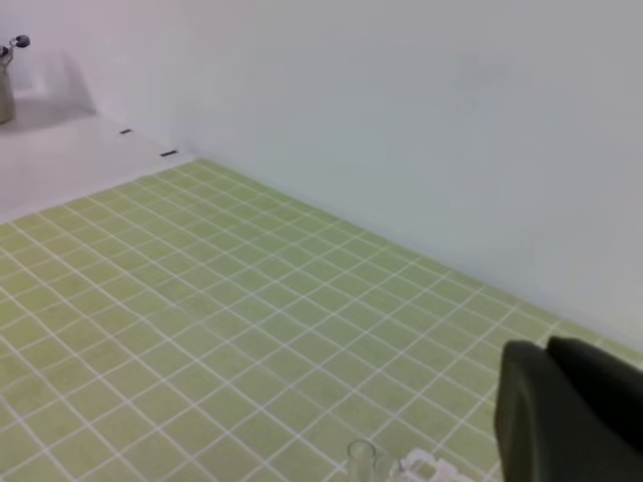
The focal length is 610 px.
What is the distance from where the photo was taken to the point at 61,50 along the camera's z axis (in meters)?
1.260

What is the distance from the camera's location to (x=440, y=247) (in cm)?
78.9

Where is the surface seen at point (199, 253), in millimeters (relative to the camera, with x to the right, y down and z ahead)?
(-144, -6, 791)

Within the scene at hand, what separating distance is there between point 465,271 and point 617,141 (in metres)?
0.242

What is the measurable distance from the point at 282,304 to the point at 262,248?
129mm

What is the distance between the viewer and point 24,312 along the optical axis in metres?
0.672

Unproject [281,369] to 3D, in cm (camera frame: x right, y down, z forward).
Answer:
(-2.9, 11.1, 60.8)

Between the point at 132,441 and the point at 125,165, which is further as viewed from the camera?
the point at 125,165

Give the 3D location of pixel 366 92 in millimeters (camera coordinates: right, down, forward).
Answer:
(71, -209, 776)

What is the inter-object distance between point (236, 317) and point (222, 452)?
0.615 ft

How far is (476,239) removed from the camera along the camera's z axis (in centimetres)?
74.8

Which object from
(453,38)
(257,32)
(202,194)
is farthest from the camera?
(202,194)

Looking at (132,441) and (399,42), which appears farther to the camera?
(399,42)

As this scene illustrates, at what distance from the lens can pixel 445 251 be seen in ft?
2.580

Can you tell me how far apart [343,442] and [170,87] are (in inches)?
29.34

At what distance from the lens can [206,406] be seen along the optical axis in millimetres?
560

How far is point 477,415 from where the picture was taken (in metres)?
0.564

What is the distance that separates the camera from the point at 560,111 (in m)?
0.622

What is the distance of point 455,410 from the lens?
1.862ft

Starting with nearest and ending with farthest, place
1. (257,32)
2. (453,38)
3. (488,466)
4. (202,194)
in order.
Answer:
(488,466)
(453,38)
(257,32)
(202,194)

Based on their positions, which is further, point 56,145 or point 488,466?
point 56,145

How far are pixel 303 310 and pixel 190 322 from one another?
0.415ft

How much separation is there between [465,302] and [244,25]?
0.499 m
